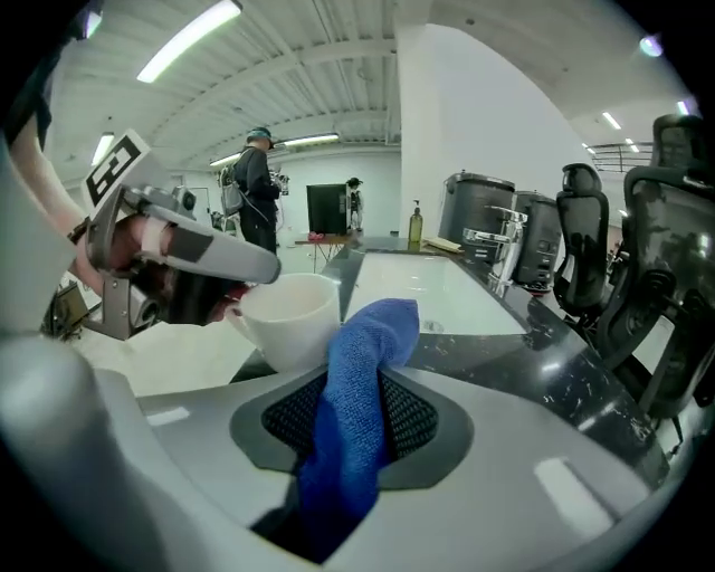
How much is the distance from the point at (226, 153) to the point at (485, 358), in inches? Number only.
214.8
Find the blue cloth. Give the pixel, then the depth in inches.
(363, 380), 3.4 inches
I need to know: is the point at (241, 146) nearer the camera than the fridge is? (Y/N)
No fridge visible.
